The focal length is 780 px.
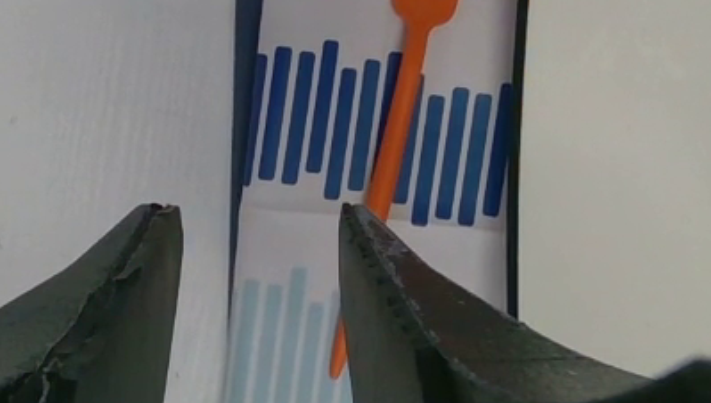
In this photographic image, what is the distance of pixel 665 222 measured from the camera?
0.278 meters

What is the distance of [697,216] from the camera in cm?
27.7

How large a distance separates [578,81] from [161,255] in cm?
18.8

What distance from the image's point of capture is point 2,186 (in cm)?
29.2

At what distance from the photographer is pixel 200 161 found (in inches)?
11.26

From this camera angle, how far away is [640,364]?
0.933 ft

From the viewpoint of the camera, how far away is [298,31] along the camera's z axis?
0.271 m

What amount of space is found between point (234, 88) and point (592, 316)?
0.490ft

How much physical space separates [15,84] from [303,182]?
0.119m

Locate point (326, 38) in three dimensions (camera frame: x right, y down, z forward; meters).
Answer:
(-0.010, -0.058, 0.272)

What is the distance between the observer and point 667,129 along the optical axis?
27.3 cm

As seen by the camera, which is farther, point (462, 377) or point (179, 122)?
point (179, 122)

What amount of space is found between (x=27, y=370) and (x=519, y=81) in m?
0.228

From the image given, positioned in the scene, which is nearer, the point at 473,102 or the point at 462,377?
the point at 462,377

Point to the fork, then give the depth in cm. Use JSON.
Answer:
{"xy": [416, 31], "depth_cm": 27.3}

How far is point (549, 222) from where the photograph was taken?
280mm

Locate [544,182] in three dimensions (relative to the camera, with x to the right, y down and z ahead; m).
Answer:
(0.065, -0.007, 0.278)
